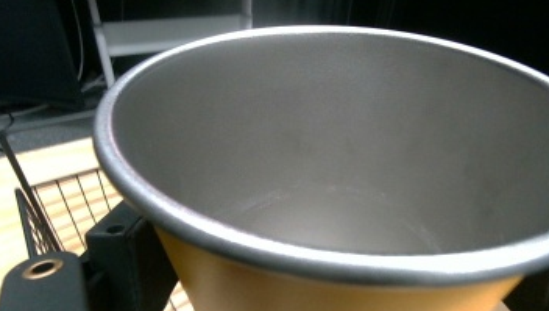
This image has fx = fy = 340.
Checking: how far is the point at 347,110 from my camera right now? Around 4 in.
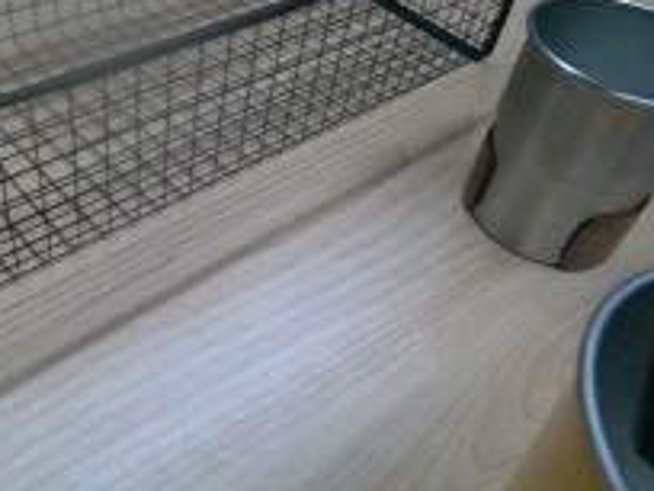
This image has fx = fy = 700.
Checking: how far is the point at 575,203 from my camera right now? Around 11 in.
